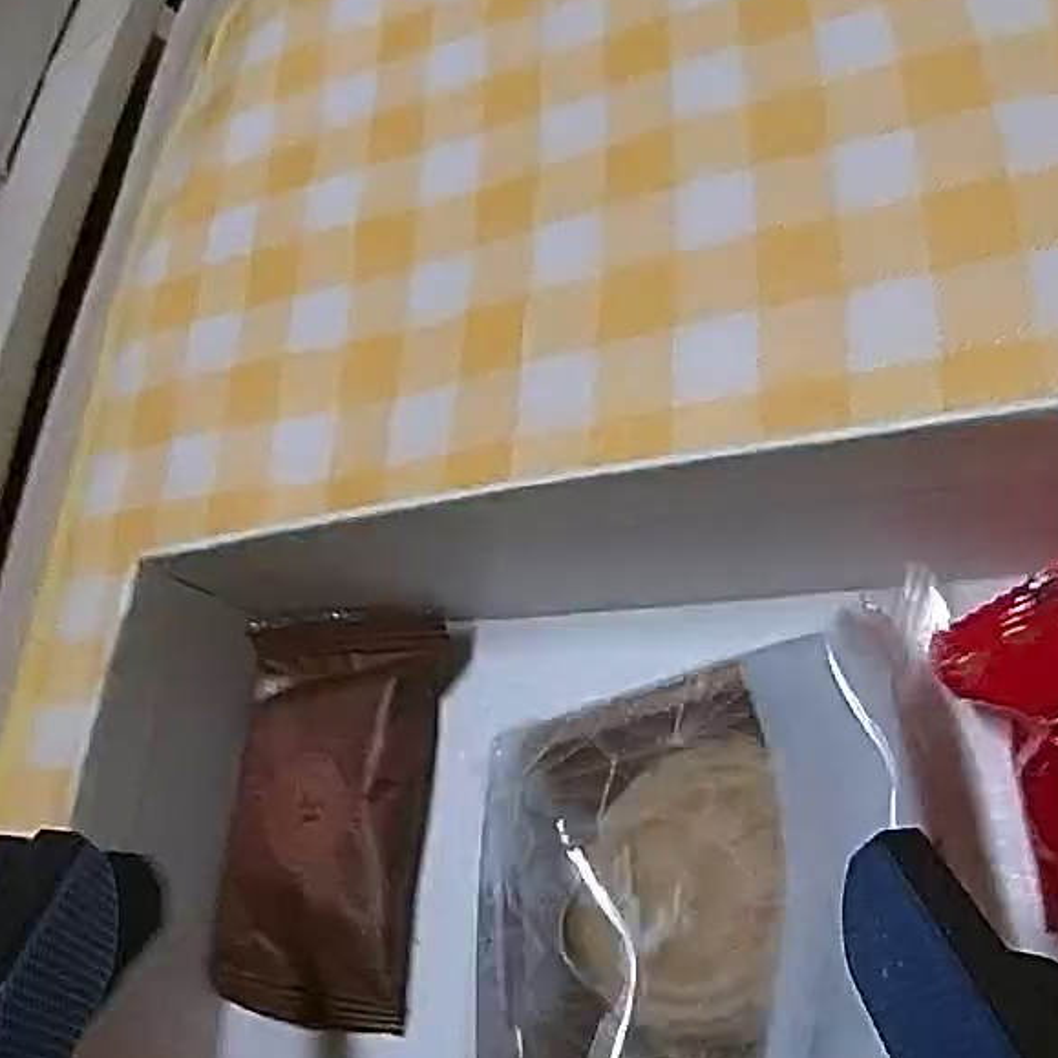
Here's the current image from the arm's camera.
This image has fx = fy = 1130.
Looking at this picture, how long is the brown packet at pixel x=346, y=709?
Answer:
About 92 mm.
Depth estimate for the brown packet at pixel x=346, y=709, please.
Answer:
Looks like 240 mm.
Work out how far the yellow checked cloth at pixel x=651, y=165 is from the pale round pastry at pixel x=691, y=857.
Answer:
Around 168 mm.
